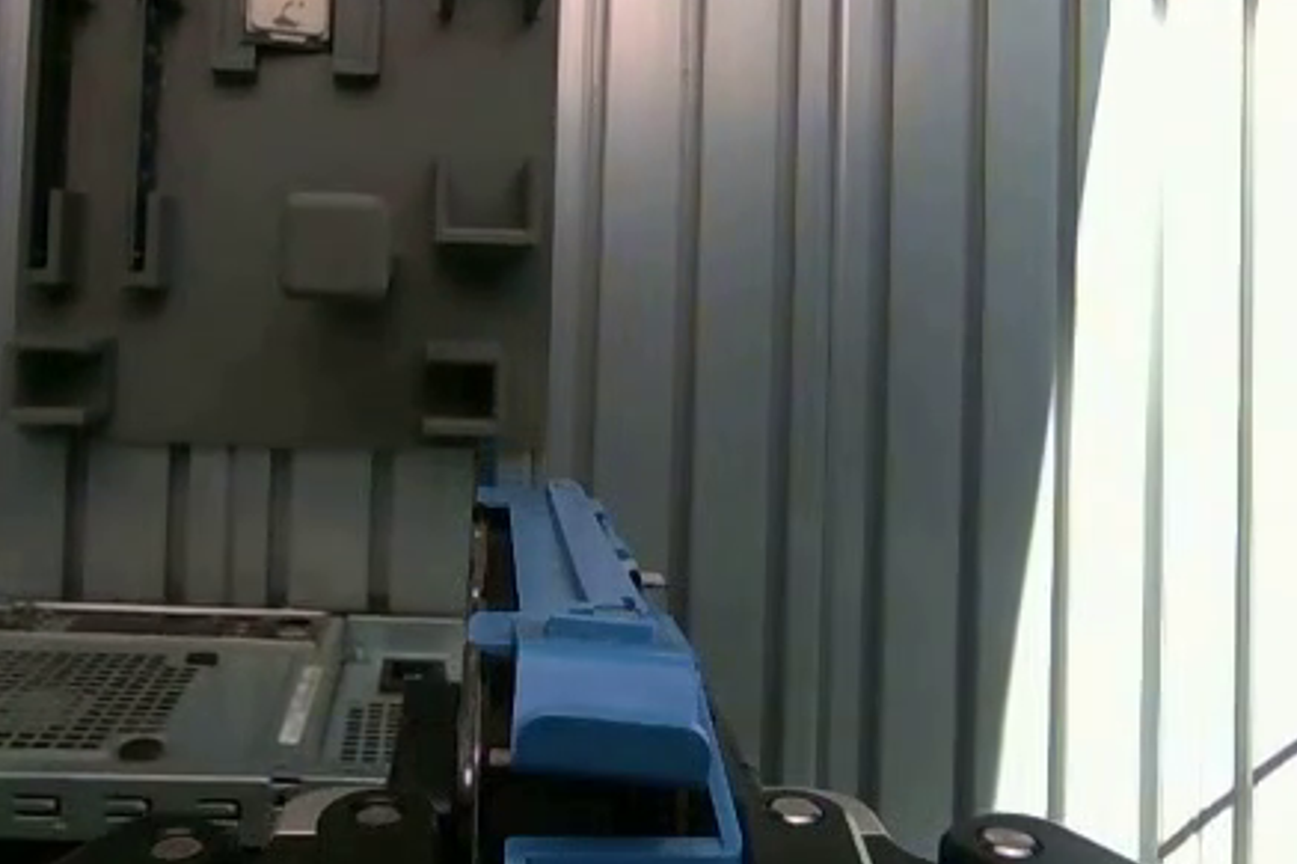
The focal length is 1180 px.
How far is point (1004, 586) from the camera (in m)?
0.478
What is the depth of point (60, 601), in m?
0.455
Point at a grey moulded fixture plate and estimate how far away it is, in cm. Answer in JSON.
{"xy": [292, 209], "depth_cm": 32.2}
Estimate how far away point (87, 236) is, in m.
0.452
